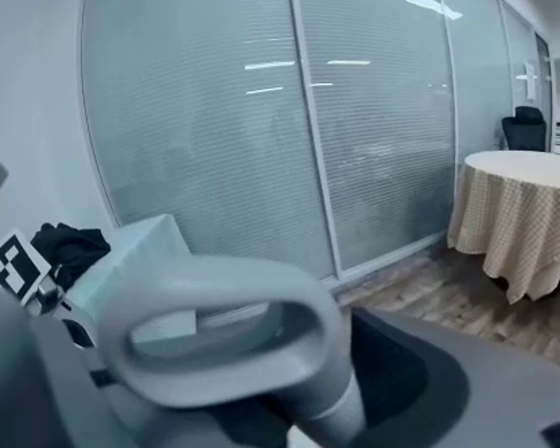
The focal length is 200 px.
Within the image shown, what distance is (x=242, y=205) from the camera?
1037 mm

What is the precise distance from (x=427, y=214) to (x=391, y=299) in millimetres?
703

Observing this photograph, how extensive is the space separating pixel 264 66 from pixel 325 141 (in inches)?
18.39

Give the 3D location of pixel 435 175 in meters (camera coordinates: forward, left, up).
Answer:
(1.121, -1.073, 0.338)

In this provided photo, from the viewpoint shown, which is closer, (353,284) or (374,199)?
(374,199)

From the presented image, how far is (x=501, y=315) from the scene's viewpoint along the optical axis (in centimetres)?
60.9

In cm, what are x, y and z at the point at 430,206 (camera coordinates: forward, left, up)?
(120.7, -107.9, 11.6)

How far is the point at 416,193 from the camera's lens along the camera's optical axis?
1149 millimetres

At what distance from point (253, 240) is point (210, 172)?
0.400 metres

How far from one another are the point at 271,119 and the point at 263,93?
0.125 m

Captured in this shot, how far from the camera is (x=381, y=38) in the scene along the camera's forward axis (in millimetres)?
766

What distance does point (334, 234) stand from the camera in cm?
116.4

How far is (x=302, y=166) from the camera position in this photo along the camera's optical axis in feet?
3.285

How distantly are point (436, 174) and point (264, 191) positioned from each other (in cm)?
118.4

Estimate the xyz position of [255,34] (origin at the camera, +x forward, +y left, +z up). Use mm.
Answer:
(742, 175, 852)

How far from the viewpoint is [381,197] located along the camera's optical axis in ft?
3.680

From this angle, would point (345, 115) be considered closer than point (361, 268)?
Yes

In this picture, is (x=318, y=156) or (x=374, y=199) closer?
(x=318, y=156)

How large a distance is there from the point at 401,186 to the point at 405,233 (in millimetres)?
368

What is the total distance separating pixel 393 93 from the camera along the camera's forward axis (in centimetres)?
89.3

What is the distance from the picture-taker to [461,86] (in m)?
0.874
